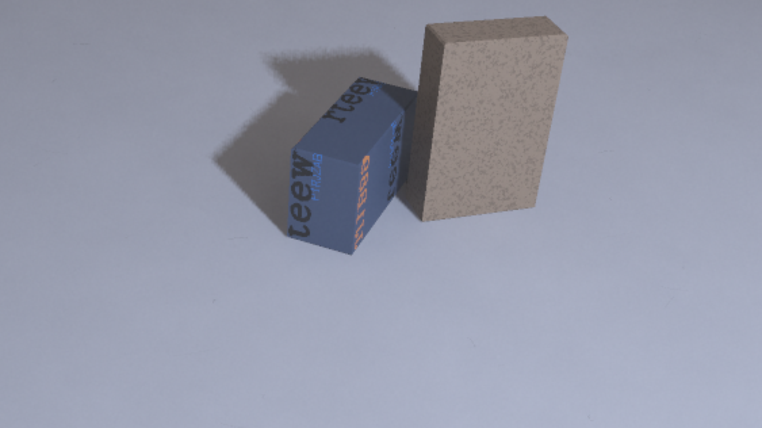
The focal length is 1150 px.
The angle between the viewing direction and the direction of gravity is 58 deg.
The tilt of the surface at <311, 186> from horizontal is 90 deg.
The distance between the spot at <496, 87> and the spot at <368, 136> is 5.6 centimetres.
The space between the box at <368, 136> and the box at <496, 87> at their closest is 0.5 centimetres.
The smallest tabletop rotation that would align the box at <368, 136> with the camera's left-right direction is 69 deg.
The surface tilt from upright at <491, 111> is 0 deg.
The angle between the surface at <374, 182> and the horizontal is 90 deg.
